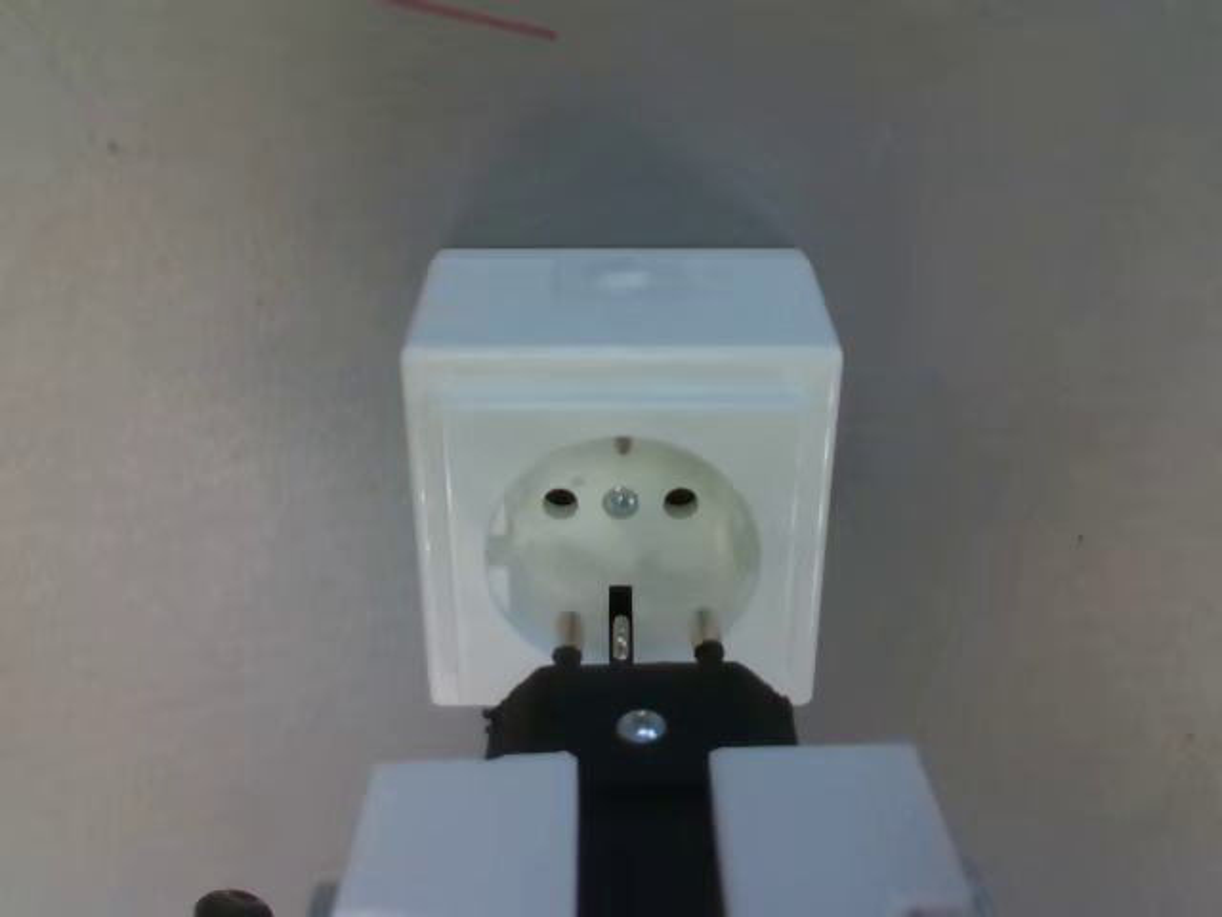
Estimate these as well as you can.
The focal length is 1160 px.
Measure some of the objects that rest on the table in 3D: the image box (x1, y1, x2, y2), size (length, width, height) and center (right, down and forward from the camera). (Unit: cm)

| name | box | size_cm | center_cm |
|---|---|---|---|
| white power socket | [403, 250, 842, 705] | [5.9, 5.8, 5.1] | [0.2, 0.0, 18.9] |

